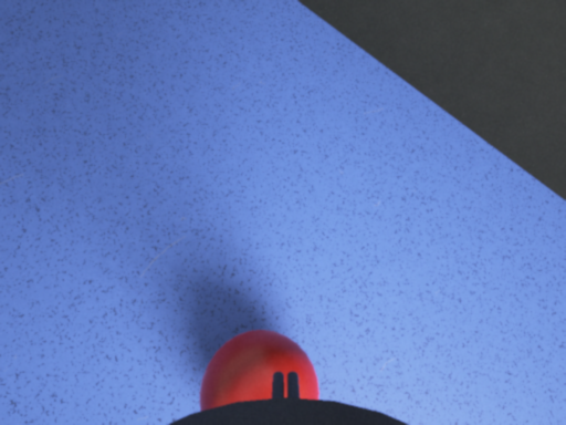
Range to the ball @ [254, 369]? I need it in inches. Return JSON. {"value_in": 4.3}
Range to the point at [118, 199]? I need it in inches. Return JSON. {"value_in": 6.3}
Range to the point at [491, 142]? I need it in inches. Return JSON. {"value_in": 23.6}
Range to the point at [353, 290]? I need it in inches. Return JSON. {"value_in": 6.3}
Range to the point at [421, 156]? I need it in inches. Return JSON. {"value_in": 7.3}
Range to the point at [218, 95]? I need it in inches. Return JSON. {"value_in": 7.2}
